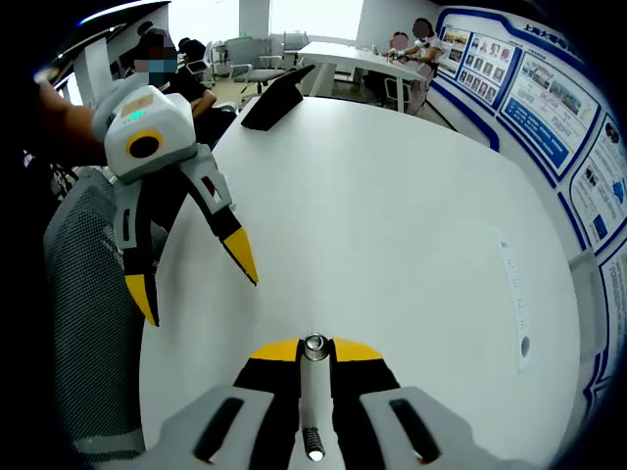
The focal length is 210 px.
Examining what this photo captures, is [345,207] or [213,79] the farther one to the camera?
[213,79]

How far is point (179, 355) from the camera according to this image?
16.7 centimetres

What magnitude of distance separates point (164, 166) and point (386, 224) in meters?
0.277

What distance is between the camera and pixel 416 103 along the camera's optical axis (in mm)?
1730

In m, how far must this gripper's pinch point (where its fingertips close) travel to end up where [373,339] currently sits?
0.106

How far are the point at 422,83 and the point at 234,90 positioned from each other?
258.1 cm

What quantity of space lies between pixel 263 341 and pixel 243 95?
303.4cm

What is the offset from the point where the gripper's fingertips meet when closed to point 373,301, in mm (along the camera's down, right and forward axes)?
(6, 61, 100)

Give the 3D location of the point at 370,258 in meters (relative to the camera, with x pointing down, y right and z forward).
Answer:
(0.020, 0.067, 0.254)

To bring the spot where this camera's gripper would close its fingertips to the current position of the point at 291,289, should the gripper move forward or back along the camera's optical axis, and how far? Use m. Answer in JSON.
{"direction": "forward", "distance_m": 0.099}

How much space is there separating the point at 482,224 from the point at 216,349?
480mm

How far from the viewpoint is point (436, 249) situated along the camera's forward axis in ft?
0.890

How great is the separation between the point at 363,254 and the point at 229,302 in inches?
6.73

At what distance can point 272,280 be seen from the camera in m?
0.227

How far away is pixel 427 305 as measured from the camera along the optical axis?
0.226 m

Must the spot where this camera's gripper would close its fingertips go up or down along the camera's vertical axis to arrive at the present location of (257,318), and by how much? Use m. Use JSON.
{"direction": "down", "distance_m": 0.020}

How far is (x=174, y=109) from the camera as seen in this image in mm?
88

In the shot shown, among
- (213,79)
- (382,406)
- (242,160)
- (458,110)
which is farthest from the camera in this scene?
(213,79)

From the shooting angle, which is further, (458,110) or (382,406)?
(458,110)

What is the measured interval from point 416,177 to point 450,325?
272 mm

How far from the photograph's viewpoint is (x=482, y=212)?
33.3 centimetres

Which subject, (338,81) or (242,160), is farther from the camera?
(338,81)

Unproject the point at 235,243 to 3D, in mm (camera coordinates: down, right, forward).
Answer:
(1, -65, 156)

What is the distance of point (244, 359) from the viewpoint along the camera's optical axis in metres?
0.179

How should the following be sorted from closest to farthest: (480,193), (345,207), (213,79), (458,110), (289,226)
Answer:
(289,226), (345,207), (480,193), (458,110), (213,79)

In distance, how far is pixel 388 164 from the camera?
0.362m

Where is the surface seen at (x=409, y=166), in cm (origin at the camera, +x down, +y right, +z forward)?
(-15.1, 18.6, 36.8)
